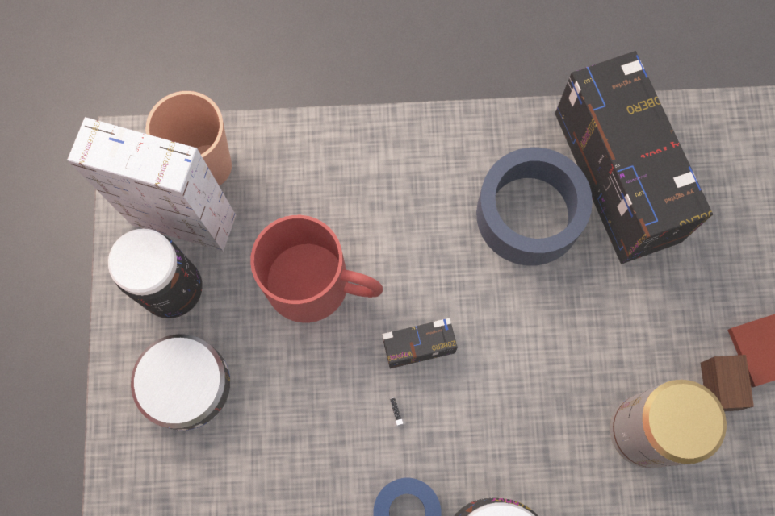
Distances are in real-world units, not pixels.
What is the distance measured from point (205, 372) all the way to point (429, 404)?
20.7 cm

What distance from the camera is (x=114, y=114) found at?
1.681 metres

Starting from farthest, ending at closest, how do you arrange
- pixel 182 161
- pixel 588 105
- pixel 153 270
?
1. pixel 588 105
2. pixel 153 270
3. pixel 182 161

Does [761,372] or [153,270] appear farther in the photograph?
[761,372]

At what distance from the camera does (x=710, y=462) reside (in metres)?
0.819

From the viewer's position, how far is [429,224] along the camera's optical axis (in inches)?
34.61

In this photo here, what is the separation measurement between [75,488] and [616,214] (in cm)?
108.7

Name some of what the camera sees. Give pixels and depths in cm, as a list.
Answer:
- block [728, 381]: 79.8 cm

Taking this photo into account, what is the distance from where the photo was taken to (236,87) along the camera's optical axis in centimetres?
169.2

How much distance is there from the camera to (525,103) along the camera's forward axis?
2.987ft

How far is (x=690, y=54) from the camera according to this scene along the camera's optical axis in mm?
1697

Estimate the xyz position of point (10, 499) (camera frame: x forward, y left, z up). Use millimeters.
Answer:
(1506, 630, -404)

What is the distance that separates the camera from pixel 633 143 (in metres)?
0.799

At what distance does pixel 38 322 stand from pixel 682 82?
49.13 inches

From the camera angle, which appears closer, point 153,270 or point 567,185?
point 153,270

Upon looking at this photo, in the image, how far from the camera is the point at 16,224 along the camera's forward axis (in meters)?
1.628

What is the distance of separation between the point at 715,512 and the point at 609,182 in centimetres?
31.1

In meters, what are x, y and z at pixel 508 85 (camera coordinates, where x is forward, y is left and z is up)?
(1.686, -0.227, 0.322)
